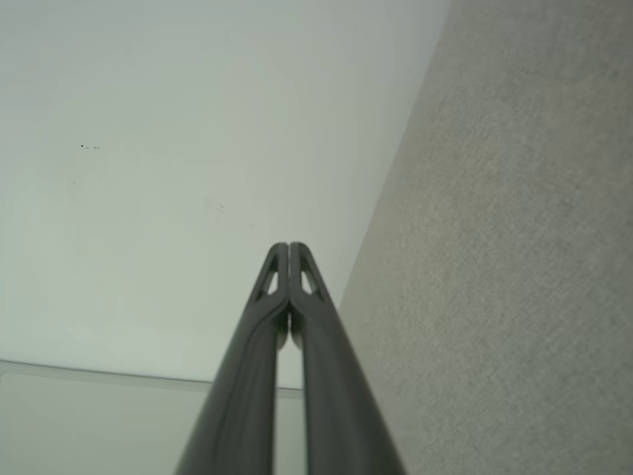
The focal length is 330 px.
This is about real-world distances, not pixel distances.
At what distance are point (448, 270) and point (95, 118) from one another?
0.578 m

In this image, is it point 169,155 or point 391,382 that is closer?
point 391,382

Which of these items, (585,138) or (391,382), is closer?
(585,138)

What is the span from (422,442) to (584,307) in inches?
6.63

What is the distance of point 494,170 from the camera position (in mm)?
219

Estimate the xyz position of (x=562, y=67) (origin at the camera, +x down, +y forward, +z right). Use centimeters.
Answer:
(-9.0, 17.8, 13.0)

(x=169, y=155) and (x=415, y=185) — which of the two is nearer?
(x=415, y=185)

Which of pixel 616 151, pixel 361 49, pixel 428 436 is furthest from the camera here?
pixel 361 49

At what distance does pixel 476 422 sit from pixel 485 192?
14.6cm

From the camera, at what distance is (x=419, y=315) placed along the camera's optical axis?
285 mm

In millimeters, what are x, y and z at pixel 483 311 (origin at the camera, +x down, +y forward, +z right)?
(46, 211, 104)

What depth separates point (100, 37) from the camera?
0.455 meters

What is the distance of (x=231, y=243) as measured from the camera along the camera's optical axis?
648 mm

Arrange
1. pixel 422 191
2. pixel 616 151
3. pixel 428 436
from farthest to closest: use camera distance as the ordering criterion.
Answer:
1. pixel 422 191
2. pixel 428 436
3. pixel 616 151

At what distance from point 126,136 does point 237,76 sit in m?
0.221

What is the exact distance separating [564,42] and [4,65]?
693mm

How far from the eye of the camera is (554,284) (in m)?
0.168

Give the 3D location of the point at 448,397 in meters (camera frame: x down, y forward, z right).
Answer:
(0.112, 0.234, 0.092)

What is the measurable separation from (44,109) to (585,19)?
2.208 feet

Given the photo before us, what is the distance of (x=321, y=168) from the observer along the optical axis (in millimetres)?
612

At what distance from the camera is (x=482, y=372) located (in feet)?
0.677

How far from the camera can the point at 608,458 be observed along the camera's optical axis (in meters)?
0.136

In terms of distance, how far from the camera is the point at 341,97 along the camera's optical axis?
0.546m
